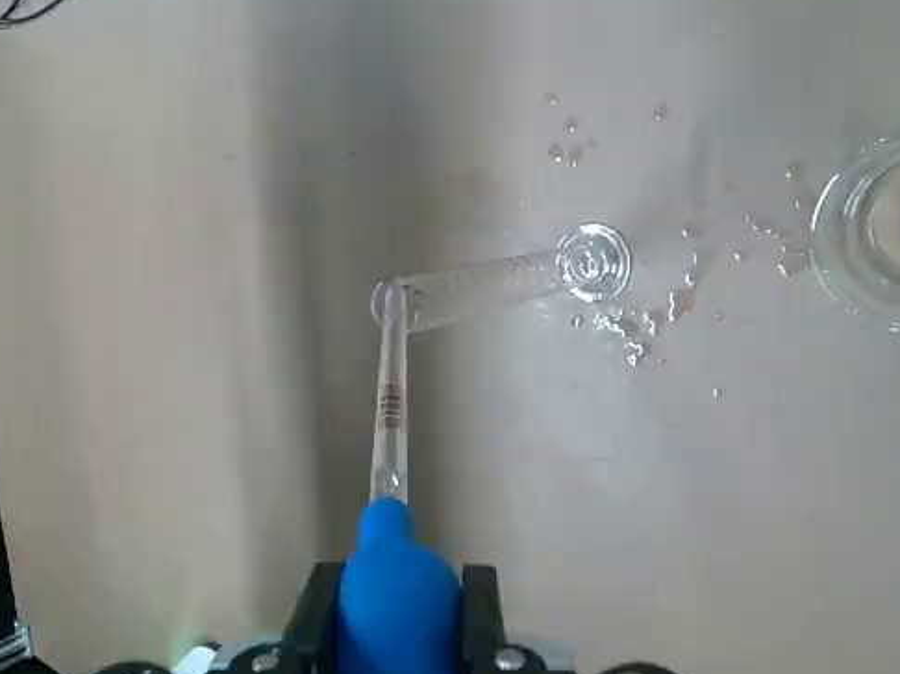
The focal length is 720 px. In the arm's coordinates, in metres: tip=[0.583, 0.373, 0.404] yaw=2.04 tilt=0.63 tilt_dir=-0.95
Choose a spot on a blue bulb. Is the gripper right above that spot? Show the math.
Blue bulb: at (397, 610)
Going straight down, the gripper lands at: (793, 326)
Error right in the picture ≈ 0.014 m (measured in the arm's xy plane; from this camera angle, the point appears left of the landing spot)
Error up in the picture ≈ 0.012 m (measured in the arm's xy plane; from this camera angle, the point appears below the landing spot)
Picture right, in the arm's axes = (cos(yaw), sin(yaw)) = (cos(2.04), sin(2.04)) = (-0.452, 0.892)
Picture up, in the arm's axes = (-sin(yaw), cos(yaw)) = (-0.892, -0.452)
Move = error right × picture right + error up × picture up = 0.014 × (-0.452, 0.892) + 0.012 × (-0.892, -0.452) = (-0.017, 0.007) m
Target = tip + move = (0.583, 0.373) + (-0.017, 0.007) = (0.566, 0.380) m
Length of the move = √((-0.017)² + 0.007²) = 0.018 m
Lined up (within 0.02 m)? 0.018 < 0.02, so yes
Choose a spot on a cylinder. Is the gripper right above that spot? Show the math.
Cylinder: at (484, 280)
Going straight down, the gripper lands at: (793, 326)
Error right in the picture ≈ -0.135 m
Error up in the picture ≈ 0.039 m
Picture right, in the arm's axes = (cos(yaw), sin(yaw)) = (cos(2.04), sin(2.04)) = (-0.452, 0.892)
Picture up, in the arm's axes = (-sin(yaw), cos(yaw)) = (-0.892, -0.452)
Move = error right × picture right + error up × picture up = -0.135 × (-0.452, 0.892) + 0.039 × (-0.892, -0.452) = (0.026, -0.138) m
Target = tip + move = (0.583, 0.373) + (0.026, -0.138) = (0.609, 0.235) m
Length of the move = √(0.026² + (-0.138)²) = 0.140 m
Lined up (within 0.02 m)? 0.140 ≥ 0.02, so no
